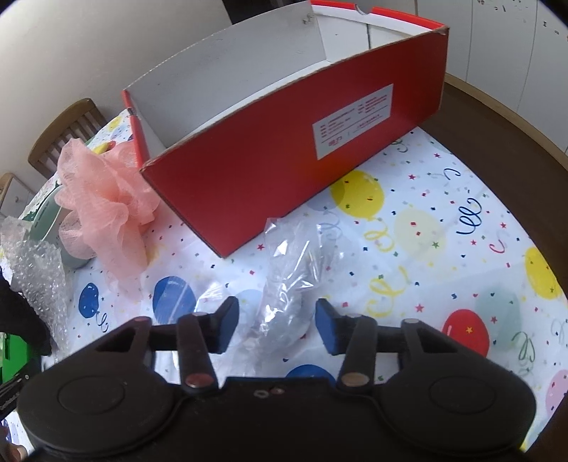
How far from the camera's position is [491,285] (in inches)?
5.23

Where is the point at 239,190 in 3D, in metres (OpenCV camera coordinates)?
(-0.023, -0.030, 0.149)

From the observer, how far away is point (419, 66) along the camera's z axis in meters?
0.141

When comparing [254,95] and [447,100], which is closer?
[254,95]

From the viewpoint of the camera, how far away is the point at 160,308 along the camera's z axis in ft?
0.620

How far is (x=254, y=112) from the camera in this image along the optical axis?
0.113 meters

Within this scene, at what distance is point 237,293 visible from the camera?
0.182 metres

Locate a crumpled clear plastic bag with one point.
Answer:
(291, 277)

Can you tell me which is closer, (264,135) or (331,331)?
(331,331)

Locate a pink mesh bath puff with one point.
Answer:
(103, 210)

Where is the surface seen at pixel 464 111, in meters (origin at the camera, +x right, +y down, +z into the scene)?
(1.113, -0.792, 1.148)

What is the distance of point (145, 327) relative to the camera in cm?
7.8

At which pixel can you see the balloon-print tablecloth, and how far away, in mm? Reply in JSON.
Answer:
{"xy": [408, 227], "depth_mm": 169}

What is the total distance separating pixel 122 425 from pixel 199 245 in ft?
0.583

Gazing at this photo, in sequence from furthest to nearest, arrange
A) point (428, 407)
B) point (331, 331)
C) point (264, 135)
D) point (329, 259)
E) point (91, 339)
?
1. point (91, 339)
2. point (329, 259)
3. point (264, 135)
4. point (331, 331)
5. point (428, 407)

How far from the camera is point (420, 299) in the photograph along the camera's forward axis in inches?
5.75

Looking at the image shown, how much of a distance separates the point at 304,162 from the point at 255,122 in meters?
0.051

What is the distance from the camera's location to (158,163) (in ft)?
0.350

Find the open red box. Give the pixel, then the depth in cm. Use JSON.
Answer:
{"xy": [270, 171], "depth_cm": 15.0}

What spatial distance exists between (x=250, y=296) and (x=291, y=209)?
2.73 inches

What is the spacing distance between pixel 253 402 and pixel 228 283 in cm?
14.1
